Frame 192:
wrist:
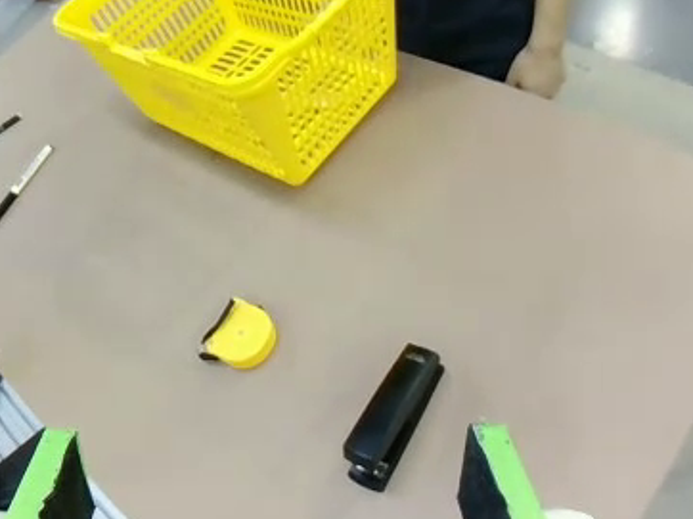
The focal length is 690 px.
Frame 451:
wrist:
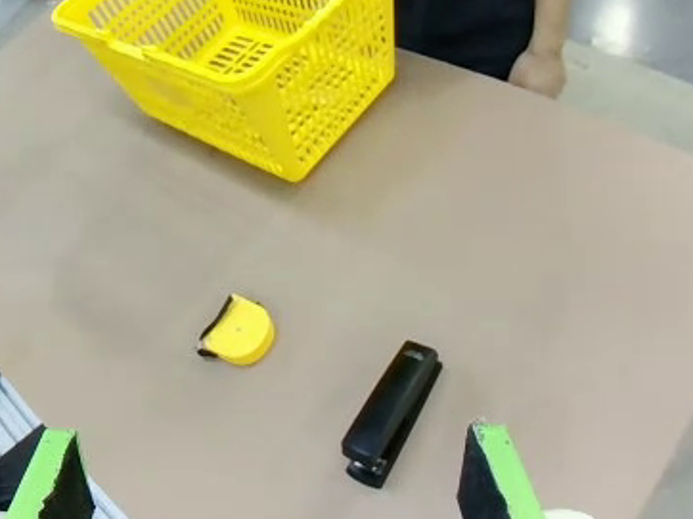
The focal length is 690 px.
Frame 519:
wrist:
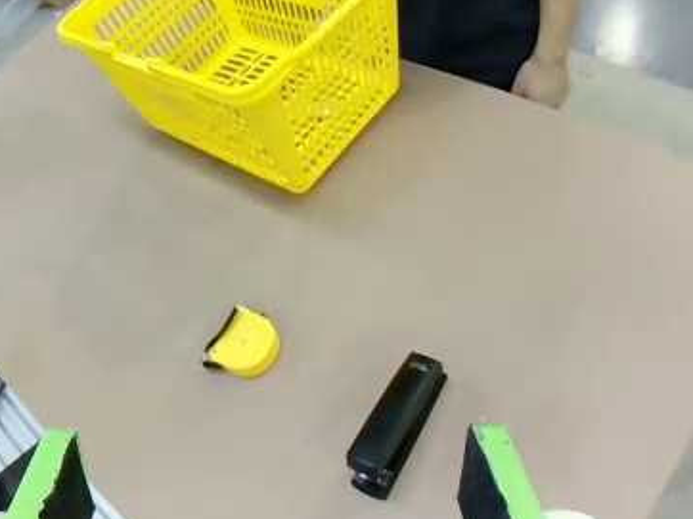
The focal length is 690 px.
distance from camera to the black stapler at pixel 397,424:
51.3 cm
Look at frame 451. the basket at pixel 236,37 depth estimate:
93.3 cm
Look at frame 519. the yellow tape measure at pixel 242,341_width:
6.3 cm
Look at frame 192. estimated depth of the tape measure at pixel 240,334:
62.3 cm
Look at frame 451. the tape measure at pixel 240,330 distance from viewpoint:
62.3 cm
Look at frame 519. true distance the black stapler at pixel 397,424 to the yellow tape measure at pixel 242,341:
17.2 cm
